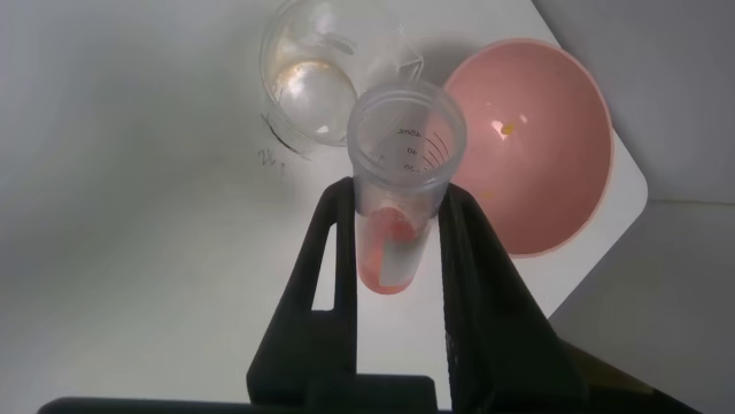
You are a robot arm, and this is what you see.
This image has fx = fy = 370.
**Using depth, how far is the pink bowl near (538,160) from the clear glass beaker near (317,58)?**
19.7cm

